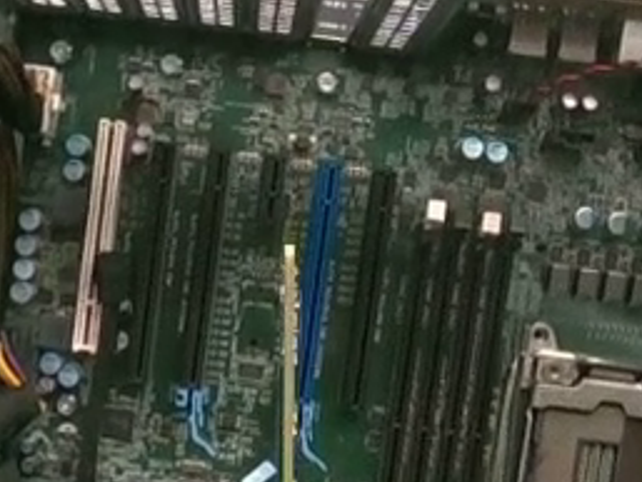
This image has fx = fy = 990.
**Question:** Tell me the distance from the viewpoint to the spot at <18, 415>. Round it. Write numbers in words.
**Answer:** thirty-one centimetres

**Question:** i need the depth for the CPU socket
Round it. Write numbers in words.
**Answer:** thirty-eight centimetres

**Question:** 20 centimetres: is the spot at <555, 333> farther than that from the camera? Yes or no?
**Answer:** yes

